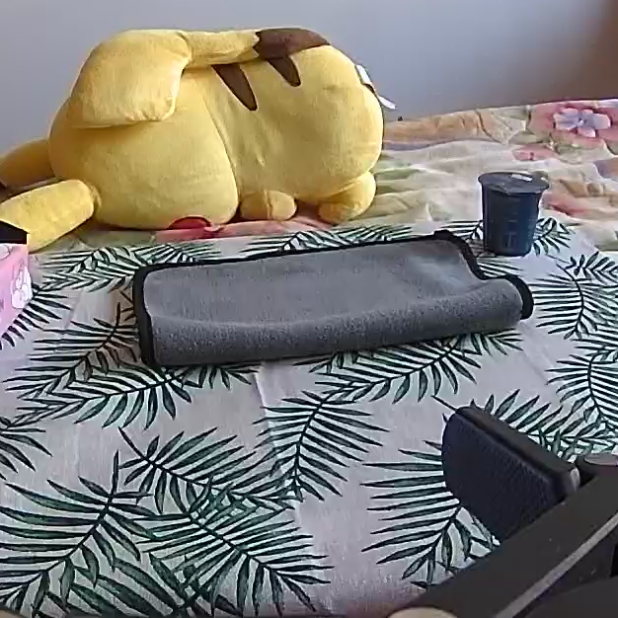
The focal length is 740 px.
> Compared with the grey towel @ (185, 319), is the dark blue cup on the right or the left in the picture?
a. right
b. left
a
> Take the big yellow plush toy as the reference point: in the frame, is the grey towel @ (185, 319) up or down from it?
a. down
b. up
a
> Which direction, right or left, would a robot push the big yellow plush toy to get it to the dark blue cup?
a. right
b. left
a
